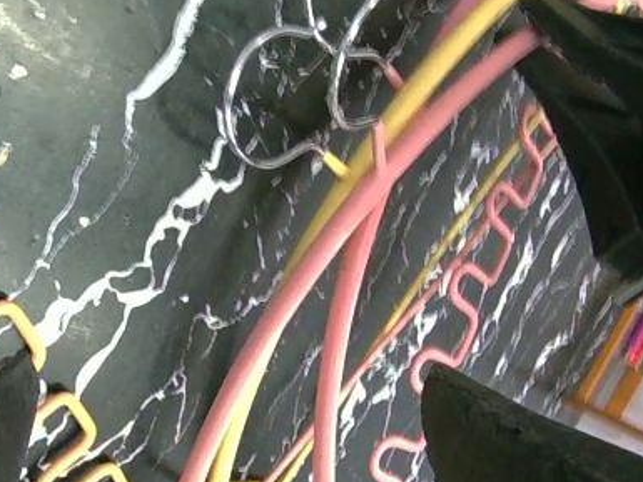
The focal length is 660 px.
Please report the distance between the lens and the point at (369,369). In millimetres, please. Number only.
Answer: 393
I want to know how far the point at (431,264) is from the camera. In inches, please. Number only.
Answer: 15.7
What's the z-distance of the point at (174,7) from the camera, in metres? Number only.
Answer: 0.210
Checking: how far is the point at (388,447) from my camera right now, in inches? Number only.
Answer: 18.0
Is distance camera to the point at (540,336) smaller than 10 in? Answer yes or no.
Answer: No.
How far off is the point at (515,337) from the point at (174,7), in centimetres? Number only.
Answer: 42.2
